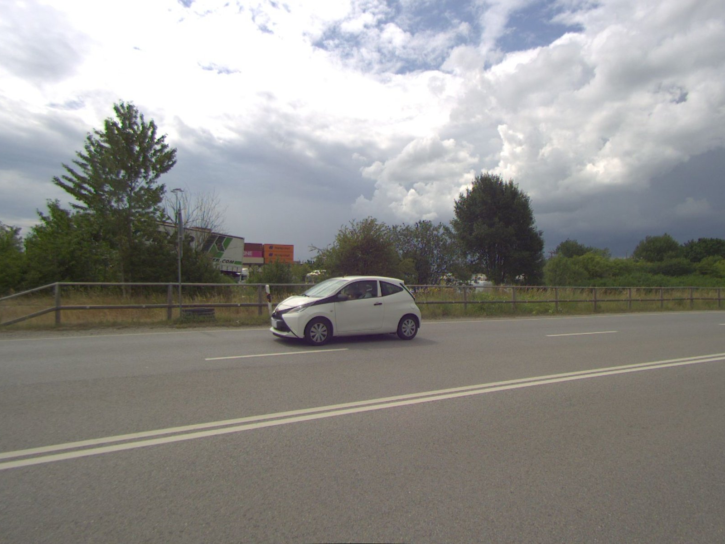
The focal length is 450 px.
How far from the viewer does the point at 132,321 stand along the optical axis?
1129 centimetres

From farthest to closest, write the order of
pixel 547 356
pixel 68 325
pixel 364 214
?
pixel 364 214, pixel 68 325, pixel 547 356

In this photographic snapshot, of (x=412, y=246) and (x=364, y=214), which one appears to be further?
(x=412, y=246)

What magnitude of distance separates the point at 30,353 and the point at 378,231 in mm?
18605

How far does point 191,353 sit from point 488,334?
6979 mm

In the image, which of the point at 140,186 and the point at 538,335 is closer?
the point at 538,335

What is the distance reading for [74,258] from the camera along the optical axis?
25.3 m

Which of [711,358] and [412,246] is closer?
[711,358]

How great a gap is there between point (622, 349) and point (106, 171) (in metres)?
21.6

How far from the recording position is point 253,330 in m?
11.0

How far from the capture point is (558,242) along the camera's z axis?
72.4 meters

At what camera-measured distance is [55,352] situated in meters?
7.84

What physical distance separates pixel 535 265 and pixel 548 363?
44.7 m

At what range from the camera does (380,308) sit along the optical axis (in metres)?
10.2

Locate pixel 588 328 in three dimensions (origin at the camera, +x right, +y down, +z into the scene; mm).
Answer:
(6598, 1583, 13029)

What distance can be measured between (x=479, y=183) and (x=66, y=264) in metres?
39.7

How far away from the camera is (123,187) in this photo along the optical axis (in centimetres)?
2096

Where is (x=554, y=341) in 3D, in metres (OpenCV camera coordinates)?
(4.51, 1.56, 10.48)

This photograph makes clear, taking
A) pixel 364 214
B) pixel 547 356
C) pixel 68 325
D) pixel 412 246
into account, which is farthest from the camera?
pixel 412 246

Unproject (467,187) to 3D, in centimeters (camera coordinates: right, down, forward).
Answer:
(1165, -901, 4931)

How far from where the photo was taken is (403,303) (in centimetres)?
1053

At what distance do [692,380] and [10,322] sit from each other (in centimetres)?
1391

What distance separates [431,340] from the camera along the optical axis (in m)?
9.99
